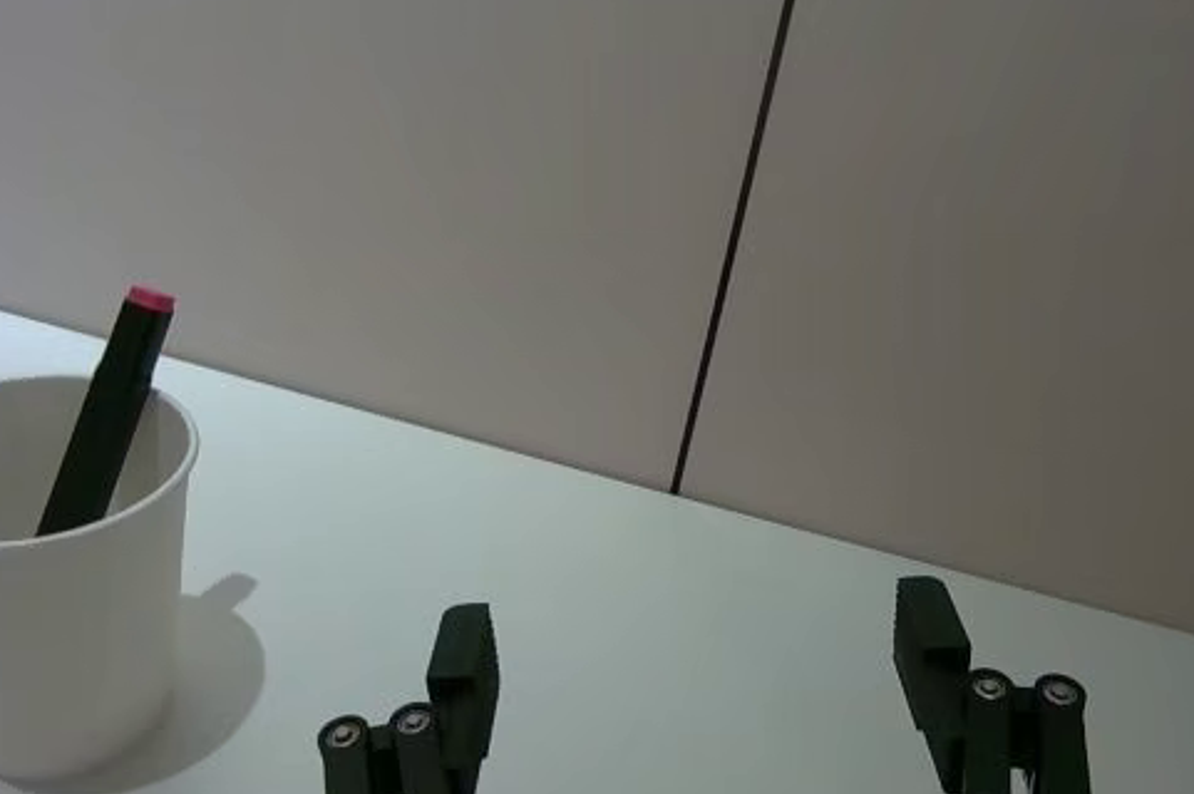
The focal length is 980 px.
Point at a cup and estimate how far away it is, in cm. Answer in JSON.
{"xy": [33, 579], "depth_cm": 27.4}
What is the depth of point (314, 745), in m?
0.363
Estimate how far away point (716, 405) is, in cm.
49.4
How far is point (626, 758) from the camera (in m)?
0.387
